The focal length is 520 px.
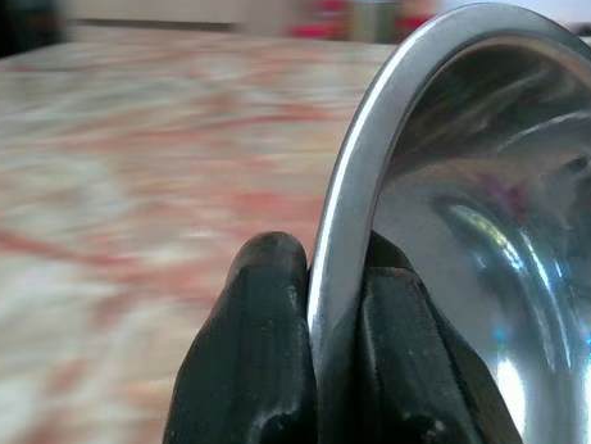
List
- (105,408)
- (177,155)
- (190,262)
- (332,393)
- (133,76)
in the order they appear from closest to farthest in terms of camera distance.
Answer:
(332,393) < (105,408) < (190,262) < (177,155) < (133,76)

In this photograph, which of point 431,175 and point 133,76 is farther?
point 133,76

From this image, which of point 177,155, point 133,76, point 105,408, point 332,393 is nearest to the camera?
point 332,393

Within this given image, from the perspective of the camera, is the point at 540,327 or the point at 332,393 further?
the point at 540,327

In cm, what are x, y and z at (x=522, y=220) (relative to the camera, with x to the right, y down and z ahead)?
(6.9, 0.0, 16.0)

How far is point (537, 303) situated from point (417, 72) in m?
0.104

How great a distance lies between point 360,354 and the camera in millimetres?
68

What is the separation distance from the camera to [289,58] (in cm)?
88.4

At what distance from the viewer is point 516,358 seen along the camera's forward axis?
0.159m

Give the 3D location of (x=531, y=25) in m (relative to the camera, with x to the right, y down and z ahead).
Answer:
(0.052, -0.043, 0.115)

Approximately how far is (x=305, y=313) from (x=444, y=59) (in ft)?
0.179

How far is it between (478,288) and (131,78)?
30.16 inches

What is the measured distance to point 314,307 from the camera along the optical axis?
70 mm

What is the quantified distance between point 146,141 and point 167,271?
9.24 inches

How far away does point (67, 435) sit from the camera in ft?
0.713

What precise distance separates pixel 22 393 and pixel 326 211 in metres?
0.223

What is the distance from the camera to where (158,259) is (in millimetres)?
332

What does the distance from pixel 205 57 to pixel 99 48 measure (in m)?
0.222

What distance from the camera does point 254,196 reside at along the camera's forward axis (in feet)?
1.342

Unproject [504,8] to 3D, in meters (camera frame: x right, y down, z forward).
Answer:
(0.044, -0.045, 0.110)

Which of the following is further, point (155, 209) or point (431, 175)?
point (155, 209)

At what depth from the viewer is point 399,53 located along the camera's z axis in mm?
90

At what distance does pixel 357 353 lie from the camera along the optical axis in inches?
2.73
